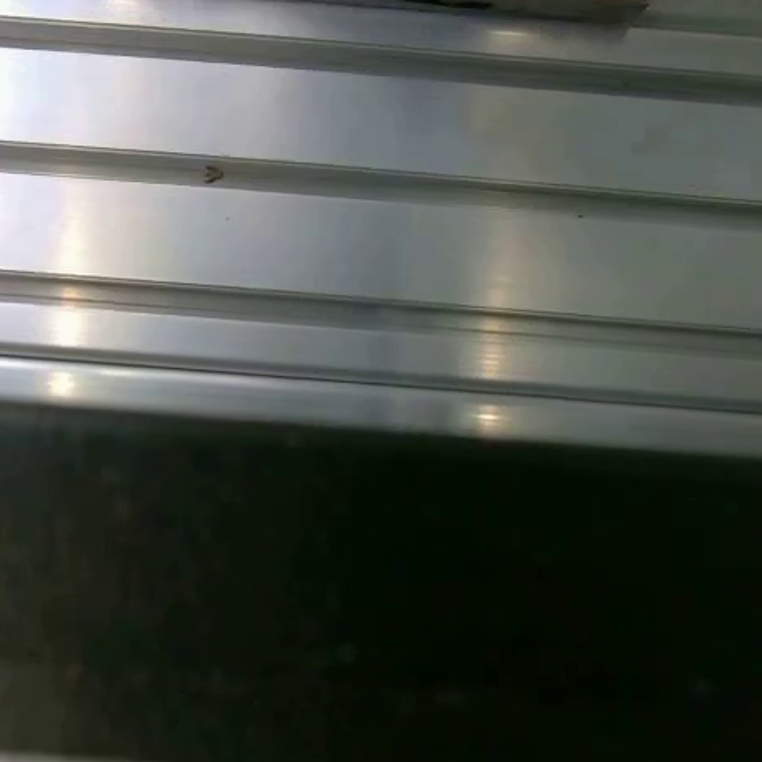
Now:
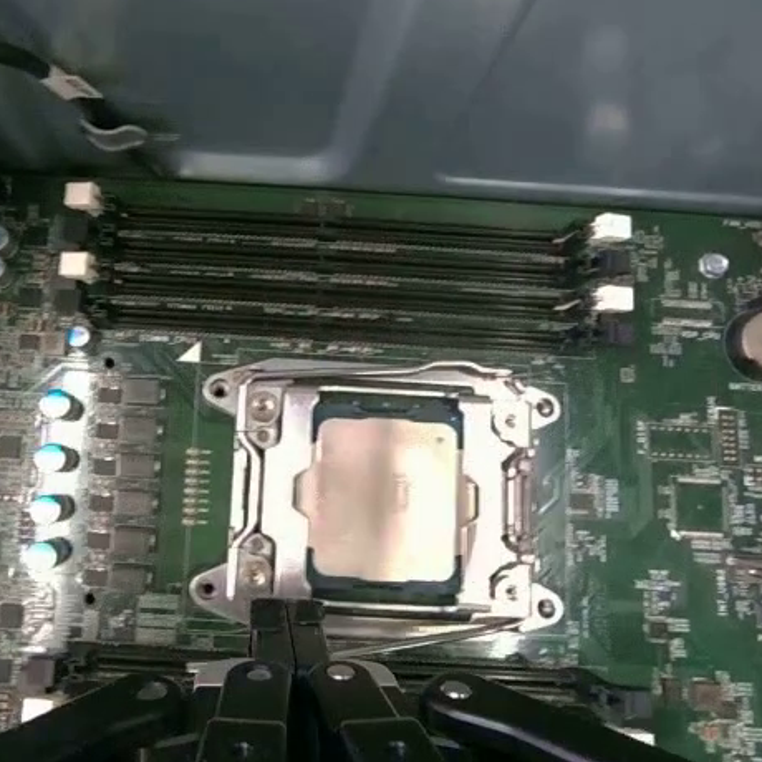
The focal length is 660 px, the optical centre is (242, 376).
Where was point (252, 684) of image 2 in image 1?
on the gripper
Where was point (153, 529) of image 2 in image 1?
out of view
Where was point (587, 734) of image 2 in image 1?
on the gripper
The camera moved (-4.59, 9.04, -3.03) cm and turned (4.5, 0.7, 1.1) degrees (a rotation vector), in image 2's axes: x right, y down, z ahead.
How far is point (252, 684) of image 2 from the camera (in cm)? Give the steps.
Same point in image 1: it moves with the camera, so can't triangulate
Depth ≈ 10.9 cm
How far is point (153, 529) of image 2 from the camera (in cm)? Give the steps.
Same point in image 1: out of view, so can't triangulate
Depth ≈ 18.2 cm
